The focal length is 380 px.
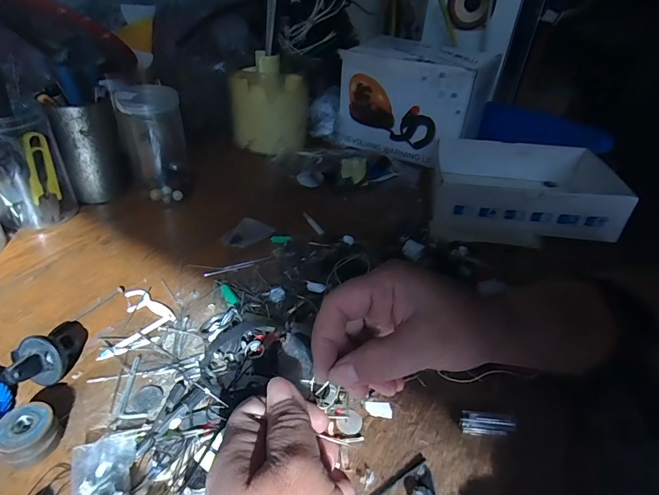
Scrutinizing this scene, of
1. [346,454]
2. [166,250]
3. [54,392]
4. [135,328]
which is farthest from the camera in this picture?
[166,250]

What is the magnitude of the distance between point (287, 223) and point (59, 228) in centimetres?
24.6

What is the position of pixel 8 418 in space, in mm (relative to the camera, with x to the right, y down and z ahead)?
(-189, 101, 222)

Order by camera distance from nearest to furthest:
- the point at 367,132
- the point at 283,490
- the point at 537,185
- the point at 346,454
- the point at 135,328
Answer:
the point at 283,490, the point at 346,454, the point at 135,328, the point at 537,185, the point at 367,132

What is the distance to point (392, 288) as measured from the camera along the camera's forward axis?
0.201 m

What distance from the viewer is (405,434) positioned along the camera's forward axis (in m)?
0.244

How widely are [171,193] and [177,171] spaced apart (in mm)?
37

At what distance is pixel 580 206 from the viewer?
0.408 metres

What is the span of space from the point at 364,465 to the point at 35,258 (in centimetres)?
36.2

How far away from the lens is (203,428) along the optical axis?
234mm

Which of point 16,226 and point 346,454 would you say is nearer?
point 346,454

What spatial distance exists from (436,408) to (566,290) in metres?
0.118

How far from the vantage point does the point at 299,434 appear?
0.152 metres

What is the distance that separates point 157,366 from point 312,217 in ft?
0.779

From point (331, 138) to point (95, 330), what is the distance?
0.462m

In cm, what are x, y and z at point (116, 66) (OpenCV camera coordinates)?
(-26.2, -22.3, 46.5)

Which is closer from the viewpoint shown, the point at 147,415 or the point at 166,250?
the point at 147,415

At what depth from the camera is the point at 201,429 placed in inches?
9.19

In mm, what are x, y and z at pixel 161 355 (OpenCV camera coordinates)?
(-126, 81, 284)

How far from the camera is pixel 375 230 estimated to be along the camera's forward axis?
43.2cm

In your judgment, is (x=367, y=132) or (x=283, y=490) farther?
(x=367, y=132)

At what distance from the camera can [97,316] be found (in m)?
0.313

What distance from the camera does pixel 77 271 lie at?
0.360 metres
